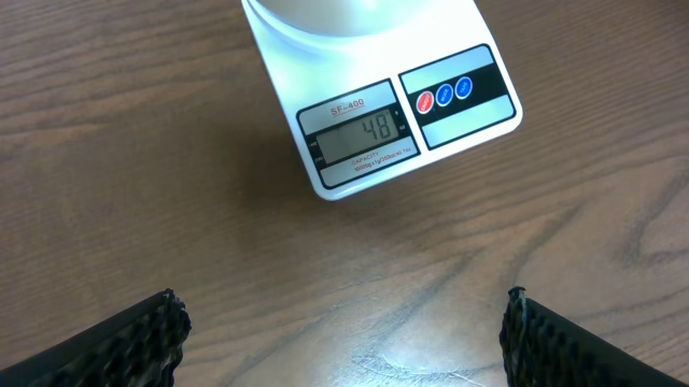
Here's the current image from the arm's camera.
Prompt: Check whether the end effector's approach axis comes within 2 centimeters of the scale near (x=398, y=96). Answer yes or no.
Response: no

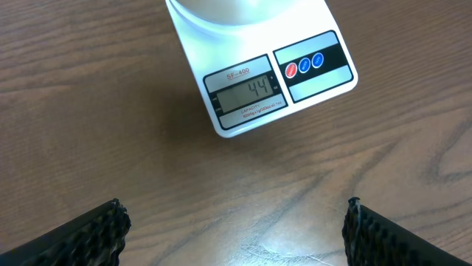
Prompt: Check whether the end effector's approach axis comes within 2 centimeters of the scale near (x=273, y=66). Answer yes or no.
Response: no

